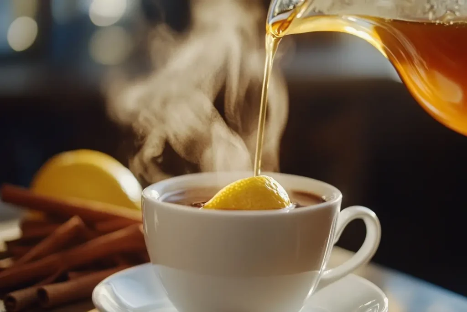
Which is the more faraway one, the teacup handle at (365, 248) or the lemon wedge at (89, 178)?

When the teacup handle at (365, 248) and the lemon wedge at (89, 178) are compared by camera distance, the farther is the lemon wedge.

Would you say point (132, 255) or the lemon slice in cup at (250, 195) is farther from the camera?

Between point (132, 255) and the lemon slice in cup at (250, 195), the greater distance from the camera belongs to point (132, 255).

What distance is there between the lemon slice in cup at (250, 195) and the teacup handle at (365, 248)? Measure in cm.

The teacup handle at (365, 248) lies at a distance from the lemon slice in cup at (250, 195) of about 6.1cm.

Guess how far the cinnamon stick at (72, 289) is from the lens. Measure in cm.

The distance between the lens and the cinnamon stick at (72, 289) is 34.8cm.

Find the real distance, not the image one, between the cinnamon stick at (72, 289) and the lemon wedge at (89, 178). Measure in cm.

Between the cinnamon stick at (72, 289) and the lemon wedge at (89, 178), the distance is 12.5cm.

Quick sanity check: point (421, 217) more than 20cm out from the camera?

Yes

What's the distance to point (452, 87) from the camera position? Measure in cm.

Along the camera's viewing axis, point (452, 87) is 33.2cm out.

